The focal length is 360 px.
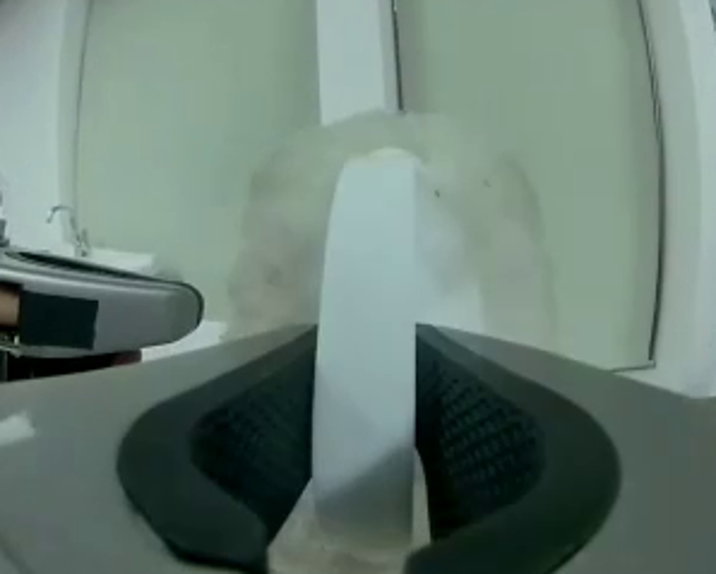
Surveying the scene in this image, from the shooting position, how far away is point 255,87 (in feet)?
3.778

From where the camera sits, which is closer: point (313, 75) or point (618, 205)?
point (618, 205)

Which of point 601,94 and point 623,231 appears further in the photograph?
point 623,231

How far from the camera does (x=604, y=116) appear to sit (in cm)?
80.7

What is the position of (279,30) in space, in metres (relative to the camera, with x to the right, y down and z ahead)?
(-0.299, -0.883, 1.048)

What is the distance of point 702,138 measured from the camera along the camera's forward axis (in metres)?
0.615

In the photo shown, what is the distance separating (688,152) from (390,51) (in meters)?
0.891

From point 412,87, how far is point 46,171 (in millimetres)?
1991

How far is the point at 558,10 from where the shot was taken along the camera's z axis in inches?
29.05

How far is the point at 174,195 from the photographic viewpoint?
4.732ft

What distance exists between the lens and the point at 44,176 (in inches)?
63.96

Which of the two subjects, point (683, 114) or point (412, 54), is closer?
point (683, 114)

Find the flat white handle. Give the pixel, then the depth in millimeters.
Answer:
(366, 325), 94 millimeters

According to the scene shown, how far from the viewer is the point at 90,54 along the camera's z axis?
4.727 ft

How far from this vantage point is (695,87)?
577 mm

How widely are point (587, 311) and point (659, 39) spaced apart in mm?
824

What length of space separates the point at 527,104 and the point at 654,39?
434 millimetres

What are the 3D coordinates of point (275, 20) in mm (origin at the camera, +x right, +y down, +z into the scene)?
(-321, -924, 1041)
